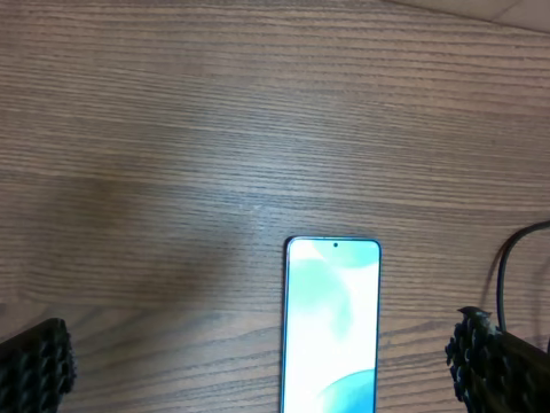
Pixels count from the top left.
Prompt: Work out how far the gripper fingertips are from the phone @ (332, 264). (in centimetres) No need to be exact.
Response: 20 centimetres

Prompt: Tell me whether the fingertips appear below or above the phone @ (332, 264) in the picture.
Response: below

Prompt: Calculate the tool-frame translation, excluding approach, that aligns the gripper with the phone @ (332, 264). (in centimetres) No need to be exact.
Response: 6 centimetres right, then 9 centimetres down

